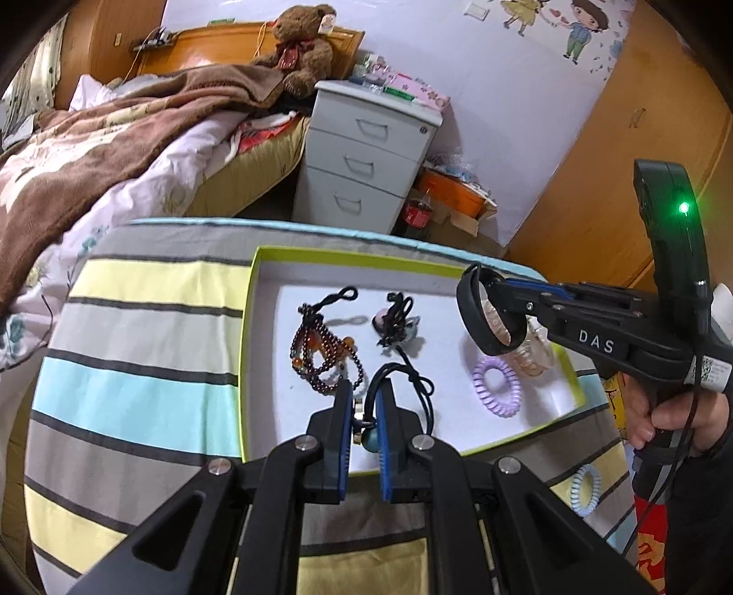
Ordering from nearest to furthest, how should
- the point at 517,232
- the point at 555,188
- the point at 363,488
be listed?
the point at 363,488
the point at 555,188
the point at 517,232

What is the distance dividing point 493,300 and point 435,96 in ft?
3.490

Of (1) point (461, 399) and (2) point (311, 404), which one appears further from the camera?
(1) point (461, 399)

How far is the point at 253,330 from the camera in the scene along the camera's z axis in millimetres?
174

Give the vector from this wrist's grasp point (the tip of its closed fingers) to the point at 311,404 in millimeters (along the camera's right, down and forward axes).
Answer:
(-30, 20, 32)

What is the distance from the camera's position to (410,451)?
0.076 metres

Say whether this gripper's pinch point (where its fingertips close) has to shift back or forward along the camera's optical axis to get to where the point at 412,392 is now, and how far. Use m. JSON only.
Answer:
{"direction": "forward", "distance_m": 0.058}

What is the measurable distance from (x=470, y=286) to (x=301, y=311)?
0.113 m

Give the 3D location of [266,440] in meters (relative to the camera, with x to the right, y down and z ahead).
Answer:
(-0.053, 0.070, 0.140)

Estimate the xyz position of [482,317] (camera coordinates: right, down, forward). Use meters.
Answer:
(0.075, 0.002, 0.165)

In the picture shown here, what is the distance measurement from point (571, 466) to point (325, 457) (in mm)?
254

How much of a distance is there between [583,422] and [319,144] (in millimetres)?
965

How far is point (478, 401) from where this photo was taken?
199mm

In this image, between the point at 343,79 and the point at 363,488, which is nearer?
the point at 363,488

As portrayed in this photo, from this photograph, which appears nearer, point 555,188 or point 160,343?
point 160,343

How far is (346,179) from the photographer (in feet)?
2.869

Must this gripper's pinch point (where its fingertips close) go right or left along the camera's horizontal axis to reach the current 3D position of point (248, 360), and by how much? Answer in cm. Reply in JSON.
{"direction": "left", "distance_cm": 6.7}

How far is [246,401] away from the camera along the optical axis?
134mm

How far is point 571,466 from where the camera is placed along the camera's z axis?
18.2 cm

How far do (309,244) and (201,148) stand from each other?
0.429m

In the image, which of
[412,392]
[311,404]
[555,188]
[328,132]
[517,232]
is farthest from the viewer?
[517,232]

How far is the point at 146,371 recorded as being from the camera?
13.9 cm

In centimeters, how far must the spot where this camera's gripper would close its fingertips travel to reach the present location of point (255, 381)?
6.9

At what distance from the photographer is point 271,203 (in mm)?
1088

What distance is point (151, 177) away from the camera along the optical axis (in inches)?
12.98

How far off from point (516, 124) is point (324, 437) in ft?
4.617

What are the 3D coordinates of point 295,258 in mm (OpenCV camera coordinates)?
(-50, -41, 202)
